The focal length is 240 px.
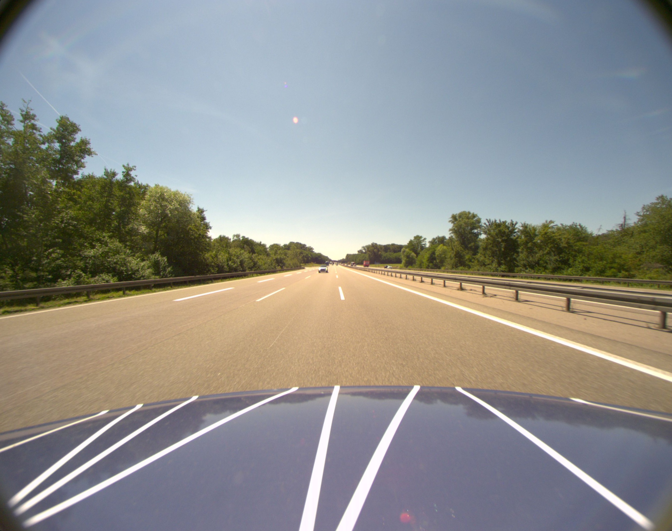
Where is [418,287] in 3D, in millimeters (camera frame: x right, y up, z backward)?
(5477, -1303, -15899)

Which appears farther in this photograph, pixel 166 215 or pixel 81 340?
pixel 166 215

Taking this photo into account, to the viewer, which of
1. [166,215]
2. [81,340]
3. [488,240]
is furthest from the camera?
[488,240]

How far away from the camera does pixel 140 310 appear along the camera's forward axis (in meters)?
9.34

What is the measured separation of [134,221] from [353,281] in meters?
19.3

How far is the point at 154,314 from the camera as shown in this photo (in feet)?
27.6

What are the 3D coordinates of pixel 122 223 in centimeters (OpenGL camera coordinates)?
(-1905, 398, -2092)

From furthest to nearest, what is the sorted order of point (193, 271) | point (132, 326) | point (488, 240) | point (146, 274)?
point (488, 240)
point (193, 271)
point (146, 274)
point (132, 326)

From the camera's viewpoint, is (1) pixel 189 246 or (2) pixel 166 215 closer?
(2) pixel 166 215

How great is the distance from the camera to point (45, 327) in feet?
22.4

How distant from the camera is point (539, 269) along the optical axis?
33371 mm

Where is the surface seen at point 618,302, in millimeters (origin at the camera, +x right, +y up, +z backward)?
(6640, -823, -5579)

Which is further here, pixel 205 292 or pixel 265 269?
pixel 265 269

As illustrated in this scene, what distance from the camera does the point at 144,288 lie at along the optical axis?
17.1 metres

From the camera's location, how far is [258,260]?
42.6 metres

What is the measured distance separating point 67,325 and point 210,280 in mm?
20034

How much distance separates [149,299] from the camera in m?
12.6

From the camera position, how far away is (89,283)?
534 inches

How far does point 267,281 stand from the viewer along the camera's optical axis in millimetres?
24454

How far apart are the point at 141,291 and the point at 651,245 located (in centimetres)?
6644

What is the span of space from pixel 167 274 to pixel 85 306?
8.78m

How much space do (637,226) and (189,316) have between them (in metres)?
68.2

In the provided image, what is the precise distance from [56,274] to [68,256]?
142 centimetres
